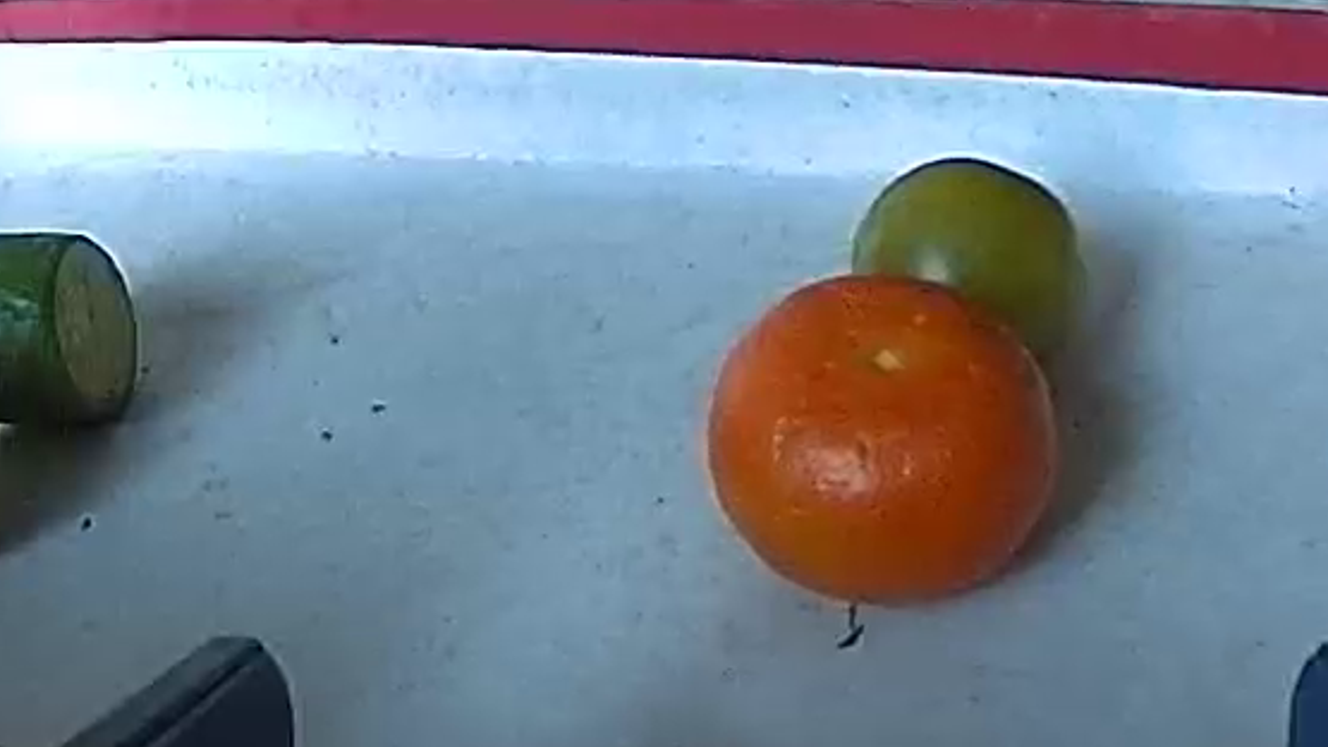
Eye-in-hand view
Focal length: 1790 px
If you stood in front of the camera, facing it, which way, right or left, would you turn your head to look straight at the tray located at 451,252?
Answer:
right
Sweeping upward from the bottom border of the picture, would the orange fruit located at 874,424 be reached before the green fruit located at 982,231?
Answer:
yes
